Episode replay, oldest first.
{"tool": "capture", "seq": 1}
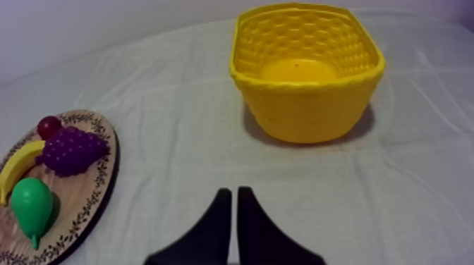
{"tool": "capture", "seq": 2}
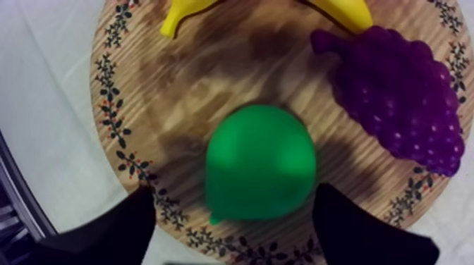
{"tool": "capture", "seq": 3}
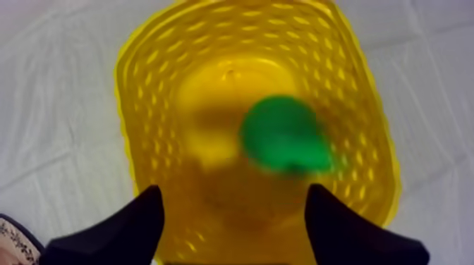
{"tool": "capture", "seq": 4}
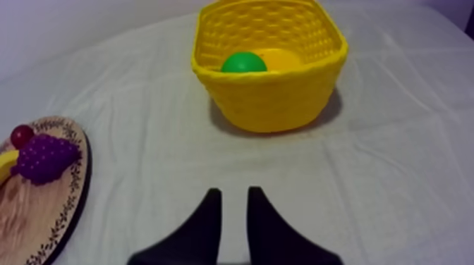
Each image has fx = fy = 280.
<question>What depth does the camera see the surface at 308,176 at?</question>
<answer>roughly 299 millimeters</answer>
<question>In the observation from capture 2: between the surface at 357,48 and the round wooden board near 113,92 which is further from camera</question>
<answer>the round wooden board near 113,92</answer>
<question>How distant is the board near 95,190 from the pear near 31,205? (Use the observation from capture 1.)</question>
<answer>roughly 92 millimeters</answer>
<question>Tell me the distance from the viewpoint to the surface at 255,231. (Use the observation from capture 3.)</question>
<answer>roughly 258 millimeters</answer>
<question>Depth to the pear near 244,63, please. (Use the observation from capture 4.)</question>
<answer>roughly 339 millimeters</answer>
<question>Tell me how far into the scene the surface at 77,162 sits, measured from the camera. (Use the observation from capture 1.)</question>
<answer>roughly 322 millimeters</answer>
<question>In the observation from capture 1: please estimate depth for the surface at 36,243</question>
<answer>roughly 251 millimeters</answer>
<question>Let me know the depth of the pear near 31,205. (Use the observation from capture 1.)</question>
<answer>roughly 254 millimeters</answer>
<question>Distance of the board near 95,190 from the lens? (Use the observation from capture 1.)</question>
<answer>roughly 304 millimeters</answer>
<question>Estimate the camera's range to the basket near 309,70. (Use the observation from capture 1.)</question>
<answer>roughly 441 millimeters</answer>
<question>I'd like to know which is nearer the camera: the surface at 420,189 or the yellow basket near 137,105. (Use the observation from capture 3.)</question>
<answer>the yellow basket near 137,105</answer>
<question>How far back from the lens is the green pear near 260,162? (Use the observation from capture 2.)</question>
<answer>roughly 134 millimeters</answer>
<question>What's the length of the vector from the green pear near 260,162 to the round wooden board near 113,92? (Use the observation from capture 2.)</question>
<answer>roughly 133 millimeters</answer>
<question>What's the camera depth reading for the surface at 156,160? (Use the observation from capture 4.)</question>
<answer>roughly 330 millimeters</answer>
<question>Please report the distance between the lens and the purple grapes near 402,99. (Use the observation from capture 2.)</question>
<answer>roughly 126 millimeters</answer>
